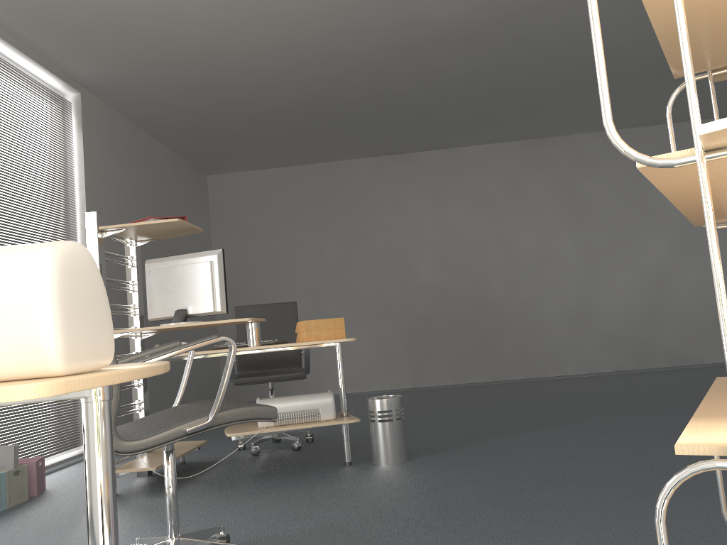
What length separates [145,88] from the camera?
537 centimetres

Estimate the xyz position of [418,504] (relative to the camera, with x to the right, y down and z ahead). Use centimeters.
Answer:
(24, 100, 271)

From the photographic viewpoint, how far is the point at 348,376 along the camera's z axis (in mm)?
7875

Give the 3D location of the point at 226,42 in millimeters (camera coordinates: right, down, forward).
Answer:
(-1025, -1713, 4695)

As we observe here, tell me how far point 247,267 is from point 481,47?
425 centimetres

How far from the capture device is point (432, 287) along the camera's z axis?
25.8 ft

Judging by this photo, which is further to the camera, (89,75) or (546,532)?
(89,75)

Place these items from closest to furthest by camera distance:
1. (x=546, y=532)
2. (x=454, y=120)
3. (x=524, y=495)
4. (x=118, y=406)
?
1. (x=118, y=406)
2. (x=546, y=532)
3. (x=524, y=495)
4. (x=454, y=120)

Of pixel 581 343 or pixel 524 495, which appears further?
pixel 581 343

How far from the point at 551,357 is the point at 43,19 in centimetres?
625

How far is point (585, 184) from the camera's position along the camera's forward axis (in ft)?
25.6

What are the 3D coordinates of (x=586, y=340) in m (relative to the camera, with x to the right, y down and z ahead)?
(2.71, 0.83, 7.65)

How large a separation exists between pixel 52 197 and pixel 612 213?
244 inches

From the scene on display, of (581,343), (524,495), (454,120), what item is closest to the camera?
(524,495)

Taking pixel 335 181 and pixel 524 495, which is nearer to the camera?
pixel 524 495

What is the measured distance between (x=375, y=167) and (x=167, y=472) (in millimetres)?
6339

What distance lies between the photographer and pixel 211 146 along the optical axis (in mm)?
7085

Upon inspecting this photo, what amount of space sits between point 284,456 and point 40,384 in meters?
3.70

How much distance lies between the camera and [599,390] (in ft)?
20.0

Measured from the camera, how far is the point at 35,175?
4.56 meters

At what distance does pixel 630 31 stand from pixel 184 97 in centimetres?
382

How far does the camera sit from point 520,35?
197 inches

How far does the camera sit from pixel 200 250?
774cm
